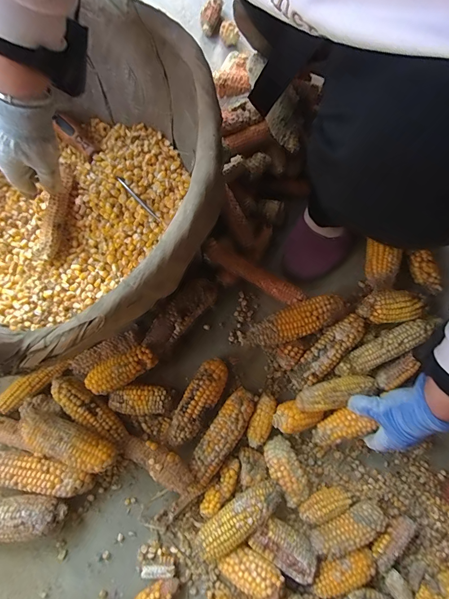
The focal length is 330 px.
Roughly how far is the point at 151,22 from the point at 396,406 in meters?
0.528

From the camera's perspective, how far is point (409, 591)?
0.469 metres

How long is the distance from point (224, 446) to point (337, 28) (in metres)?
0.458

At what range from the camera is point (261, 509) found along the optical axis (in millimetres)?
446

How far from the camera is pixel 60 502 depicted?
1.492ft

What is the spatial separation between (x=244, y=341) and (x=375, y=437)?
222 millimetres

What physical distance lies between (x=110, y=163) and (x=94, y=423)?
1.220 ft

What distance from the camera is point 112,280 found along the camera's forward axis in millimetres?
469

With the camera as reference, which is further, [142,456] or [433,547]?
[433,547]

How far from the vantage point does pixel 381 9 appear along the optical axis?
0.549 ft

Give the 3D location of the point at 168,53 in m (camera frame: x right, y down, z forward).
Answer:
(-0.066, -0.291, 0.393)

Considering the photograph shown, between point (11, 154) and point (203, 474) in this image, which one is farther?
point (203, 474)

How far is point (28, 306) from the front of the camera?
1.490 feet

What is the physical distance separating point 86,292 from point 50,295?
4.9 cm

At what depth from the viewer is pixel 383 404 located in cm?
41.9

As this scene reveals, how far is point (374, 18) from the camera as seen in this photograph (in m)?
0.171

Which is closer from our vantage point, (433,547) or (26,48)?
(26,48)

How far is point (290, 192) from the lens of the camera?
57.3 cm

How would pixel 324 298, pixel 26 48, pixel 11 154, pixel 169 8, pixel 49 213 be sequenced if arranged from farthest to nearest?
pixel 169 8
pixel 324 298
pixel 49 213
pixel 11 154
pixel 26 48

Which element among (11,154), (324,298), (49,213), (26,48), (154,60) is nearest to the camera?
(26,48)

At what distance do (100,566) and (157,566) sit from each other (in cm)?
8.1

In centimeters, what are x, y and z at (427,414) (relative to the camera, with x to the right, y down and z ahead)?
(22.8, 12.9, 37.4)

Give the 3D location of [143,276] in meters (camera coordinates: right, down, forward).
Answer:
(-0.075, -0.021, 0.305)
